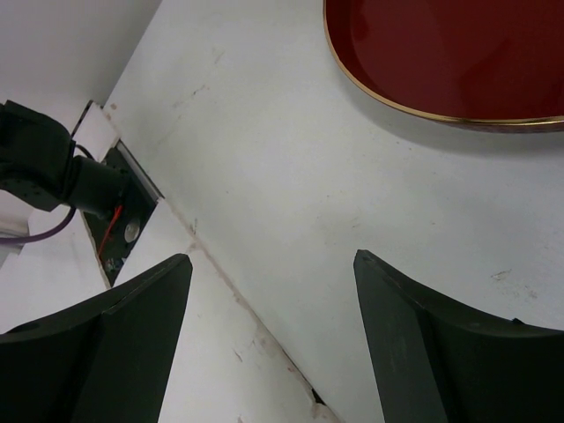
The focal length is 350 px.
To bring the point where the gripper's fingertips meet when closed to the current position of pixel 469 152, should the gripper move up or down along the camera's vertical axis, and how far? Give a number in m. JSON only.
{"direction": "up", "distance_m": 0.054}

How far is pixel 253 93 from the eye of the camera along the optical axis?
337 mm

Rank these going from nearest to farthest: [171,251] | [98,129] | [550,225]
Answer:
[550,225] → [171,251] → [98,129]

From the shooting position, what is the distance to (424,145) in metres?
0.21

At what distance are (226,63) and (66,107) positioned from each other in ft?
1.38

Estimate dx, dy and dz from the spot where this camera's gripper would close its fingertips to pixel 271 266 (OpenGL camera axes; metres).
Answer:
(-0.004, -0.019, -0.109)

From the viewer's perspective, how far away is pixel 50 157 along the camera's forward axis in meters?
0.35

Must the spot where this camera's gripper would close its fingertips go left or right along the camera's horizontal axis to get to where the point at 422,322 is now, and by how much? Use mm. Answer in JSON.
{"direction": "right", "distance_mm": 36}

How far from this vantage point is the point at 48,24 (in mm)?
563

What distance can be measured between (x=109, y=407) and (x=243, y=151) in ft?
0.85

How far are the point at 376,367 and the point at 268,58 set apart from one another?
305 mm

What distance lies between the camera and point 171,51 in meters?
0.49

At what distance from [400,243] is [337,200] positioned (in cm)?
5.5

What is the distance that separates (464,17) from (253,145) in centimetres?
18.3

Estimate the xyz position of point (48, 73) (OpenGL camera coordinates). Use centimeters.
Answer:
(-40.9, 24.5, -59.4)

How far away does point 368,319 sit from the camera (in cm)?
12.6

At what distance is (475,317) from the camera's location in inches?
2.98

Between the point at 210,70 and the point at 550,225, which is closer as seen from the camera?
the point at 550,225

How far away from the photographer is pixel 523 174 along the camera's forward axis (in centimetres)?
17.2

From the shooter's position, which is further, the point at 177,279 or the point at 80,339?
the point at 177,279

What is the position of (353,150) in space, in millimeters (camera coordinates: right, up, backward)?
(49, 45, -242)

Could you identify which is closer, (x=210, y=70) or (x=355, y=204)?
(x=355, y=204)

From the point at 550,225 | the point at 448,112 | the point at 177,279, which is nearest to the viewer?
the point at 177,279

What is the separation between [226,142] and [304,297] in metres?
0.18

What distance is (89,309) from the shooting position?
86 mm

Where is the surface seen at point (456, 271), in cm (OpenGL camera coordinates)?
(9.0, -3.0, -17.9)

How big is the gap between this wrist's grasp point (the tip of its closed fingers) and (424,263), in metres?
0.09
